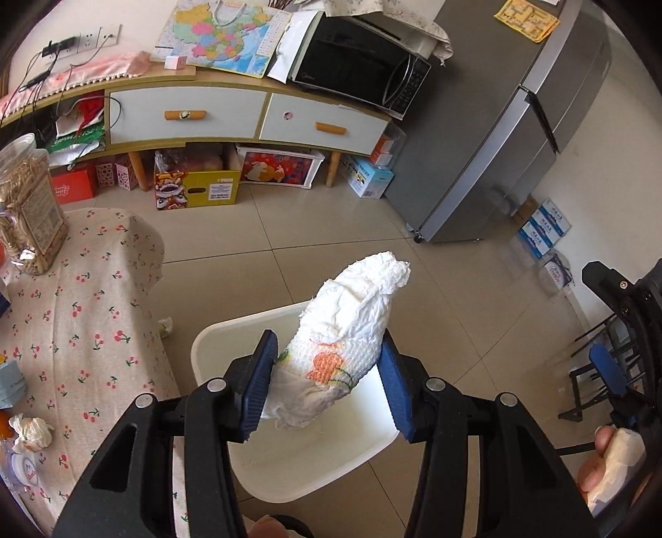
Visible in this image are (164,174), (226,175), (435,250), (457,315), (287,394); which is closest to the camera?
(287,394)

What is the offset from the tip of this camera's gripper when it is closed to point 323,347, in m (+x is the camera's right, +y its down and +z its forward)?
(-0.001, -0.004, -0.027)

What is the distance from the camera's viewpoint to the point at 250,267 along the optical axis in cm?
68.3

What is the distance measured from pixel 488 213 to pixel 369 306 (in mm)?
1295

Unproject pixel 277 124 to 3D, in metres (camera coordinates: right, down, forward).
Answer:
(-0.156, -0.477, 0.705)

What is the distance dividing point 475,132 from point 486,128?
4.9 cm

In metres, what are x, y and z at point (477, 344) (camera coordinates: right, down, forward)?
(0.583, 0.271, 0.828)

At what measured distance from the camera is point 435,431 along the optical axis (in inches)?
2.13

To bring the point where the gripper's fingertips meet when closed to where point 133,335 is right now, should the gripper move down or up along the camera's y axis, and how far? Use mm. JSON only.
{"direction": "down", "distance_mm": 26}

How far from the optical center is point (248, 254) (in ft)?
2.32

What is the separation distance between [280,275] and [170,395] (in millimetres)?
524

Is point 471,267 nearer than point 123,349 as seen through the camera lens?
No

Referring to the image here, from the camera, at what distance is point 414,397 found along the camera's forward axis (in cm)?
7.0

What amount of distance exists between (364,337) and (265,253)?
66.0cm

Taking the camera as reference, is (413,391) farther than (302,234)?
No

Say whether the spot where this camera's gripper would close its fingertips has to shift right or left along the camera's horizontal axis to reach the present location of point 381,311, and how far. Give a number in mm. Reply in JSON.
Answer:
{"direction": "right", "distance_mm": 25}

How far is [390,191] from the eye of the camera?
1141 mm

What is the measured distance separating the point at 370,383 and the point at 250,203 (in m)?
0.72

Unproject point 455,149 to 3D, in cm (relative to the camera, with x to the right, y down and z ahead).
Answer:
(49.9, -47.8, 80.4)

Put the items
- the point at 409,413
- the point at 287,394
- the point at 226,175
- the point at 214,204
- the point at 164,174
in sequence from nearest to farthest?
1. the point at 409,413
2. the point at 287,394
3. the point at 164,174
4. the point at 226,175
5. the point at 214,204

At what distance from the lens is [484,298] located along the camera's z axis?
3.406 feet

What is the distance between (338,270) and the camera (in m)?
0.80

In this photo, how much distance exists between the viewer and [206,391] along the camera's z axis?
69 mm

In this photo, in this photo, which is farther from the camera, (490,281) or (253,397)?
(490,281)

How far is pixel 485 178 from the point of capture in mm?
782

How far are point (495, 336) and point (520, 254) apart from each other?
4.391 feet

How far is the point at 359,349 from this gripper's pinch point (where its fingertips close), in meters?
0.03
